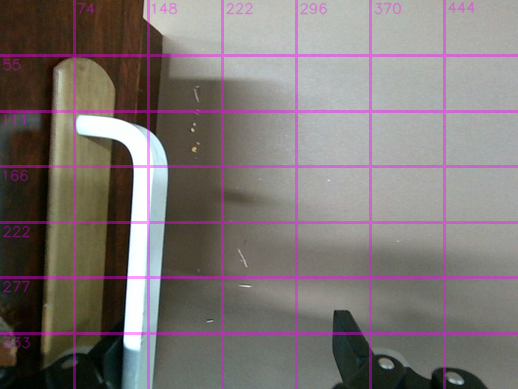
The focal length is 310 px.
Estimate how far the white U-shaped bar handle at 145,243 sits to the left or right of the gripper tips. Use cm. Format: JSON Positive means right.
{"right_cm": -3.1}
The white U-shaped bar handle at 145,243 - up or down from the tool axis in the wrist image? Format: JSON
{"result": "up"}
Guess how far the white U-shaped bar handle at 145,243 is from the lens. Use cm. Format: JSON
{"result_cm": 11.1}
